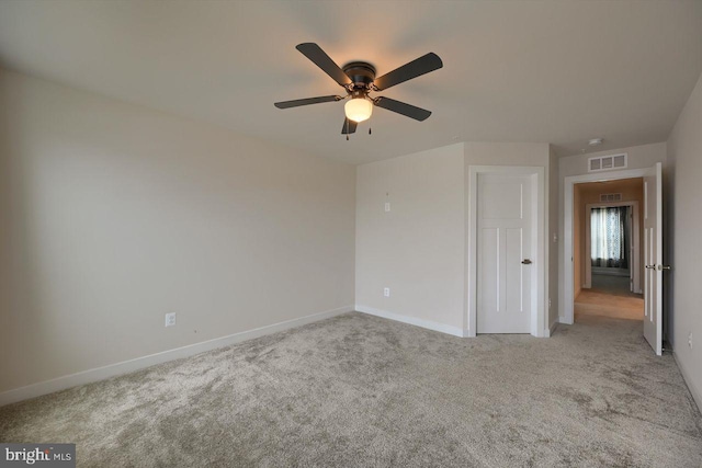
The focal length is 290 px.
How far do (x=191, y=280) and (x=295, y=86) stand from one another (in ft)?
7.00

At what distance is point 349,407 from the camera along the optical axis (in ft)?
6.79

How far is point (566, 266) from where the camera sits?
13.3ft

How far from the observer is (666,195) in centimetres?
326

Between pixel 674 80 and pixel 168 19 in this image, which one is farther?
pixel 674 80

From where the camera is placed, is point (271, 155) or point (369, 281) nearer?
point (271, 155)

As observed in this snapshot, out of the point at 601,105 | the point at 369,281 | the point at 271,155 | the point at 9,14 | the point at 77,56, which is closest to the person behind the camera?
the point at 9,14

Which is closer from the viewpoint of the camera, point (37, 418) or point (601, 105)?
point (37, 418)

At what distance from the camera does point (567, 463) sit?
1.57 meters

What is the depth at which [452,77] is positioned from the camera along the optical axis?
204cm

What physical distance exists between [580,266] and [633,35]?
6.29m

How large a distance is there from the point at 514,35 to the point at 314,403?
267cm

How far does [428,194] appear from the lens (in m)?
3.88

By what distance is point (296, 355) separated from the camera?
116 inches

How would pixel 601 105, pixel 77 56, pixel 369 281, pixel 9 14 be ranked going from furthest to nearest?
pixel 369 281, pixel 601 105, pixel 77 56, pixel 9 14

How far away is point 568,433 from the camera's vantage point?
1806 mm

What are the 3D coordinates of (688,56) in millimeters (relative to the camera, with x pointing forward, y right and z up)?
(1791, 2087, 1100)

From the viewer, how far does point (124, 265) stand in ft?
8.31

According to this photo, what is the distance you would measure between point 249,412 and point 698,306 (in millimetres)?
3393

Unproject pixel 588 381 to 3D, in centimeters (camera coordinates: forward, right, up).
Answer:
(243, 199, -124)

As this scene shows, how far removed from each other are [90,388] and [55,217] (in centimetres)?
136

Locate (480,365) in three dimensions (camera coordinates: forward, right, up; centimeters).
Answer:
(273, 123, -124)

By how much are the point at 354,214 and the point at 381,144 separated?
143cm
